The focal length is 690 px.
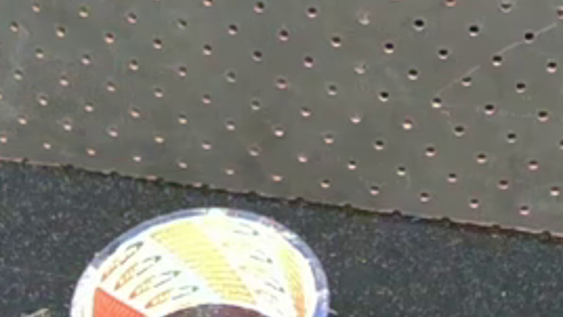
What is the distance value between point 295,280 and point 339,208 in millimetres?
96

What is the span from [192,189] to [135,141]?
40mm

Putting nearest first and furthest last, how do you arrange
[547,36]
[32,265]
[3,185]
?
[547,36] < [32,265] < [3,185]

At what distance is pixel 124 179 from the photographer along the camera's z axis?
0.393 m

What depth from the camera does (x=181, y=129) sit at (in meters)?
0.373

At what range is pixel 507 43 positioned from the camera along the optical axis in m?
0.306

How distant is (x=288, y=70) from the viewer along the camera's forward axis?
0.342 meters

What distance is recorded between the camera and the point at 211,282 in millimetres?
313

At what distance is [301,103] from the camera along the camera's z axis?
1.142 ft

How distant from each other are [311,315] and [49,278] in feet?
0.462

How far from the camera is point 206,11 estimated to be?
340 millimetres

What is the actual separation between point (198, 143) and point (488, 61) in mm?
157

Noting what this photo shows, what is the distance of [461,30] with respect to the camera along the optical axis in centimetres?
31.0

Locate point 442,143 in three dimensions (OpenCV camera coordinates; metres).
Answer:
(0.081, -0.007, 0.337)

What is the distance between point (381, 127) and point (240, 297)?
106mm

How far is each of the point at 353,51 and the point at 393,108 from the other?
0.114ft

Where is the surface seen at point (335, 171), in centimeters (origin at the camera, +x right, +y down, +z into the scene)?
(2.9, 0.6, 36.0)

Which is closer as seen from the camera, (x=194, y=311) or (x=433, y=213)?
(x=194, y=311)

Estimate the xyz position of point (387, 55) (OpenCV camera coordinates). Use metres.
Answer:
(0.051, -0.049, 0.324)

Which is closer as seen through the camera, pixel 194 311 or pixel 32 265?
pixel 194 311

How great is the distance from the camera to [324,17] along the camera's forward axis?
32.5cm

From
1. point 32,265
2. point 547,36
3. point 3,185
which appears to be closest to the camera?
point 547,36

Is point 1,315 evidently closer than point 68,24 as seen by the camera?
Yes
